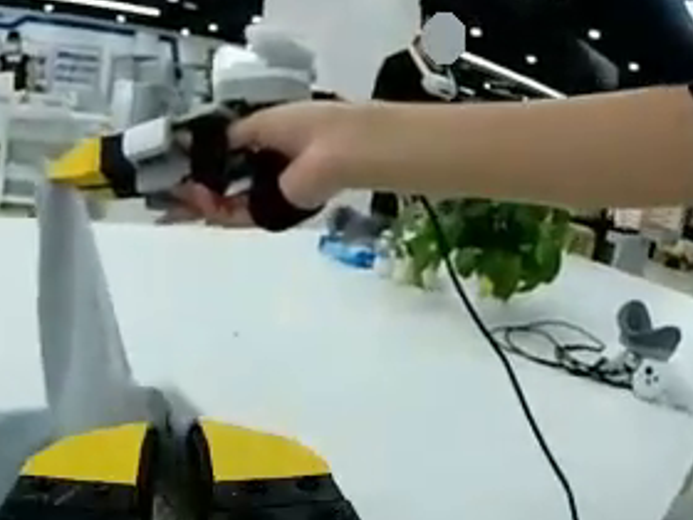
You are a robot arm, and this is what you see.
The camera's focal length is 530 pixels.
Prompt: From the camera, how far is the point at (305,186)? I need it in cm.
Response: 30.9 cm, roughly.

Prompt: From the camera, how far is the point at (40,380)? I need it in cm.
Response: 48.0 cm, roughly.

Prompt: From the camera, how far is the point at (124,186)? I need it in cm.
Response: 32.8 cm, roughly.

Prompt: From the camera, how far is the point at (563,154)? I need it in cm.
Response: 27.0 cm, roughly.

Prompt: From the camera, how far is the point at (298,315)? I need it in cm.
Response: 86.9 cm, roughly.

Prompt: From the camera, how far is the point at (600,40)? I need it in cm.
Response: 505.6 cm, roughly.

